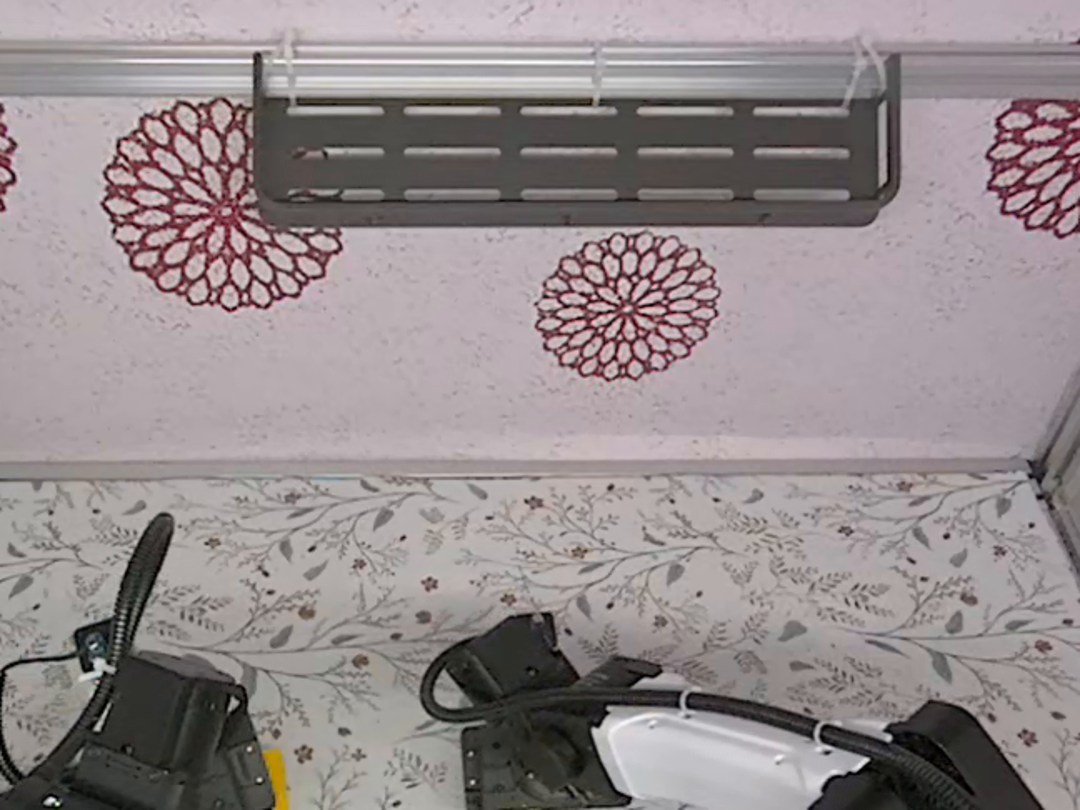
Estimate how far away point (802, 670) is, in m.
1.092
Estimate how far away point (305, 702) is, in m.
1.067
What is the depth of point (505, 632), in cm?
81.5
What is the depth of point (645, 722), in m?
0.692
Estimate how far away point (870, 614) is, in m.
1.128
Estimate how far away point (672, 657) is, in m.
1.098
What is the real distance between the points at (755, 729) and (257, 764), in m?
0.325
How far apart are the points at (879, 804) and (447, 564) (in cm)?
66.0
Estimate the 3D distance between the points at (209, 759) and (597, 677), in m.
0.240
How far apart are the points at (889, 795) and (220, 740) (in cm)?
35.2
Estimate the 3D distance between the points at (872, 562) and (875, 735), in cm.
62.9
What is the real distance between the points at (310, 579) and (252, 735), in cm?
36.8
